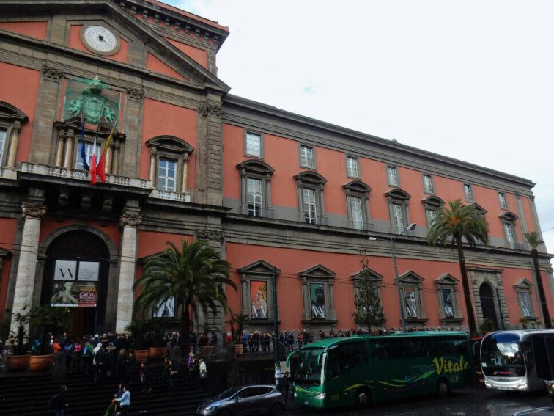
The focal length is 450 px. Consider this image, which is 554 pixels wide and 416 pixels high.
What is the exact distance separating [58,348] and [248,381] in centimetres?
803

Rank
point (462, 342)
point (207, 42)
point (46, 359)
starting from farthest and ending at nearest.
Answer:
point (207, 42) > point (462, 342) > point (46, 359)

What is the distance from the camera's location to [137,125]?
2672cm

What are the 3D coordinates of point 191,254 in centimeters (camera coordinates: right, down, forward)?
(-404, 219, 2114)

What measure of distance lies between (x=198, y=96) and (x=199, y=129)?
2426 mm

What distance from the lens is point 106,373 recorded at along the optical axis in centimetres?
1772

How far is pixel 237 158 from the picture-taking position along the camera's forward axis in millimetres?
30562

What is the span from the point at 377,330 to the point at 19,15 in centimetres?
2852

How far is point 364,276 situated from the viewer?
29172 mm

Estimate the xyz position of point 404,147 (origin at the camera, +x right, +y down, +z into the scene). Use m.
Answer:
(11.46, -5.48, 40.22)

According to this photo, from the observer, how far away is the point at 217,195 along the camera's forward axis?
2773 cm

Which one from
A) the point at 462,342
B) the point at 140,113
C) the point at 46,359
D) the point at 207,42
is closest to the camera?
the point at 46,359

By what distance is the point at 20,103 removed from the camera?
23.7 meters

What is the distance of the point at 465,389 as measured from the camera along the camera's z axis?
21125 mm

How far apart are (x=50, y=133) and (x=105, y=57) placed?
6073 millimetres

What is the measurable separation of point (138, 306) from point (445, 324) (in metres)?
26.3

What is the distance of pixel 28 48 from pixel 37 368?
17.2 meters

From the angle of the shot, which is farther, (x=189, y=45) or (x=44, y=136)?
(x=189, y=45)

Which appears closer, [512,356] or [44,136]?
[512,356]

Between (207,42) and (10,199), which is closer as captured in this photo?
(10,199)

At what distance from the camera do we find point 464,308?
125ft

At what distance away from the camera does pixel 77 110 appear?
25.1 meters

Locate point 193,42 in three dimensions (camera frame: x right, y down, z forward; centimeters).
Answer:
(-589, -1162, 3131)
